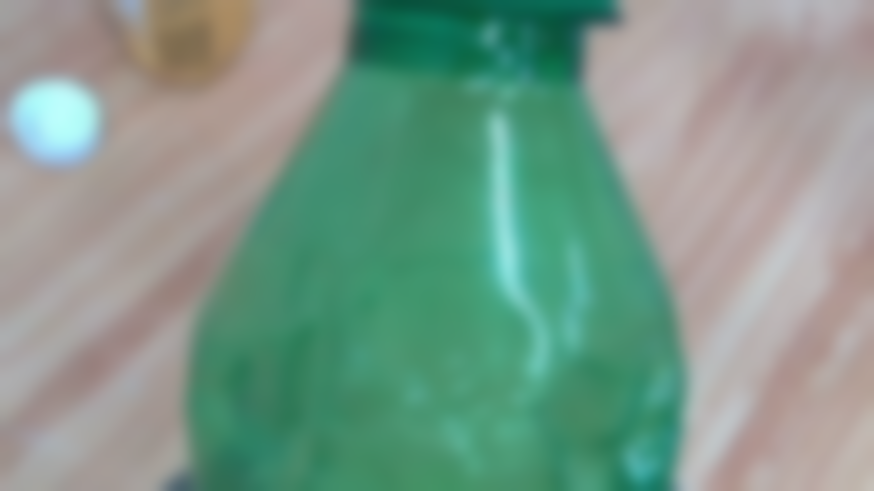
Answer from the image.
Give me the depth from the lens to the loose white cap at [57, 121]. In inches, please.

13.0 in

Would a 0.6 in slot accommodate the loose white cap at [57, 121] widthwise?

No

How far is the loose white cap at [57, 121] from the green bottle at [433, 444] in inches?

11.6 in

